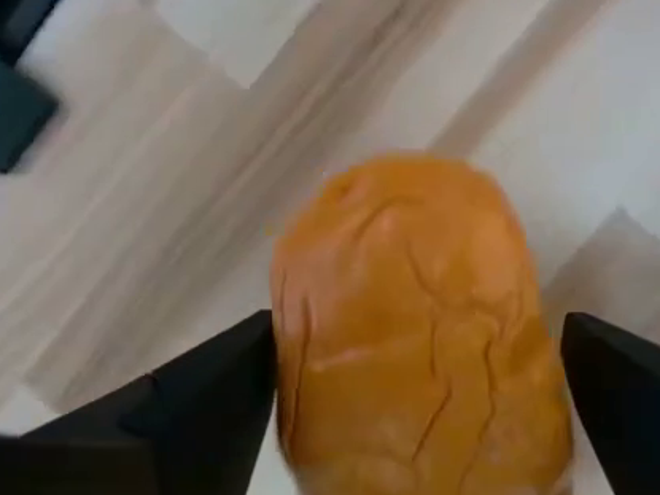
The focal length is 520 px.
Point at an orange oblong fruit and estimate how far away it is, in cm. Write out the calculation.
Location: (425, 422)
Endpoints: (279, 352), (549, 337)
Span in the image = √((549 − 279)² + (352 − 337)²) = 270 px
Real span ≈ 4.4 cm
Distance from the camera = focal length × real span ÷ span in the image = 520 × 4.4 ÷ 270 = 8.5 cm
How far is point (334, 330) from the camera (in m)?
0.08
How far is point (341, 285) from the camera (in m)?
0.08
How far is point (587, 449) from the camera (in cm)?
12.2
